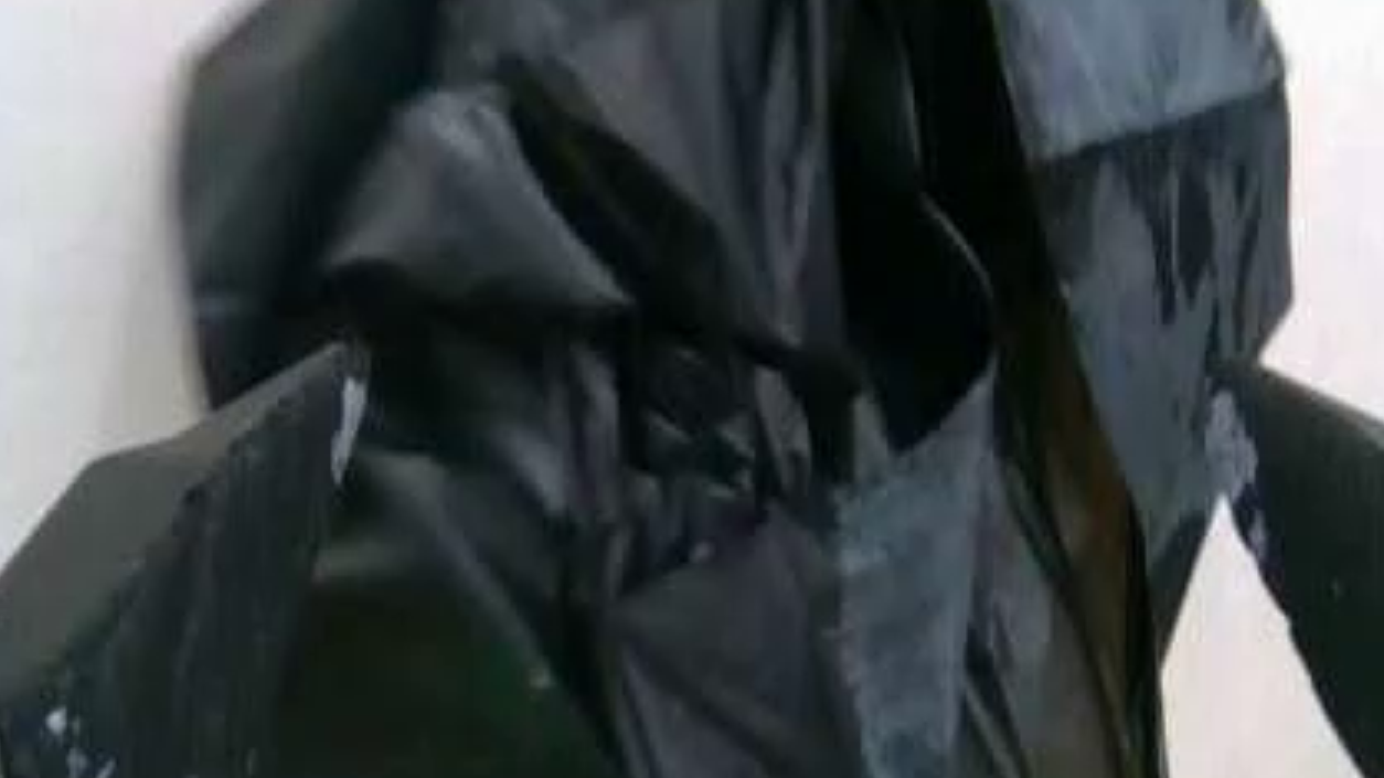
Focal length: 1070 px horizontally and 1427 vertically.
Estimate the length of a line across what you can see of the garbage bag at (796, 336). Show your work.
True span ≈ 26.0 cm
Edge pixels: (203, 349), (1266, 326)
Span in pixels = sqrt((1266 - 203)^2 + (349 - 326)^2) = 1063 px
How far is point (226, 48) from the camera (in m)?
0.254
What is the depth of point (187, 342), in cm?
26.4
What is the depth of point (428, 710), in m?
0.279
